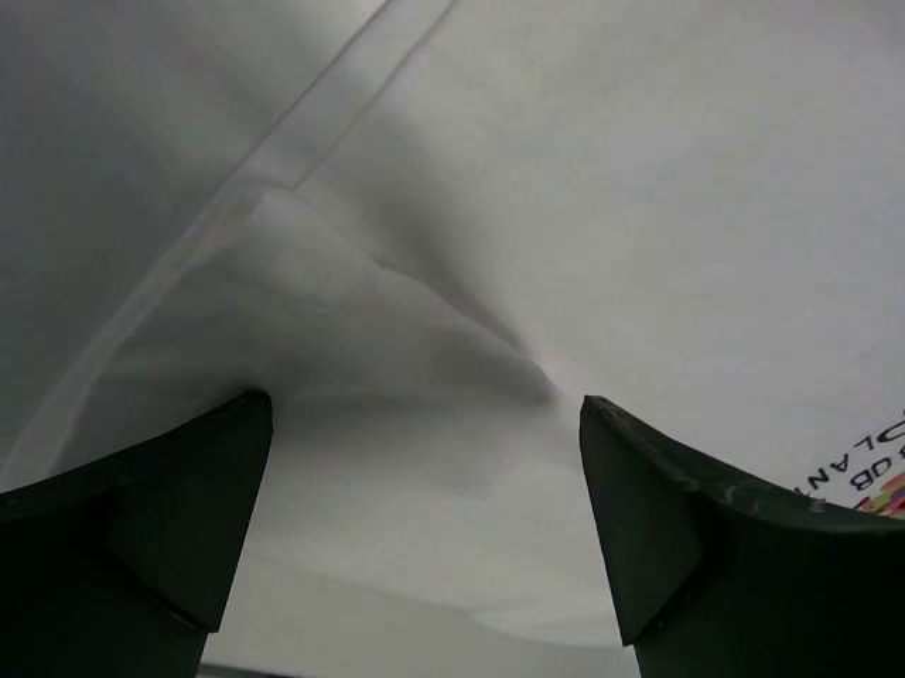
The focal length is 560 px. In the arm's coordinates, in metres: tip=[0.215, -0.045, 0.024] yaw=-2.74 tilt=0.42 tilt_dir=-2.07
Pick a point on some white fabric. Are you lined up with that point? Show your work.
White fabric: at (529, 205)
Going straight down, the gripper lands at: (411, 384)
Error right in the picture ≈ 0.033 m
Error up in the picture ≈ 0.047 m
Picture right, in the arm's axes = (cos(yaw), sin(yaw)) = (cos(-2.74), sin(-2.74)) = (-0.920, -0.391)
Picture up, in the arm's axes = (-sin(yaw), cos(yaw)) = (0.391, -0.920)
Move = error right × picture right + error up × picture up = 0.033 × (-0.920, -0.391) + 0.047 × (0.391, -0.920) = (-0.012, -0.056) m
Goal = tip + move = (0.215, -0.045) + (-0.012, -0.056) = (0.203, -0.101) m
Length of the move = √((-0.012)² + (-0.056)²) = 0.057 m
Lined up (within 0.02 m)? 0.057 ≥ 0.02, so no
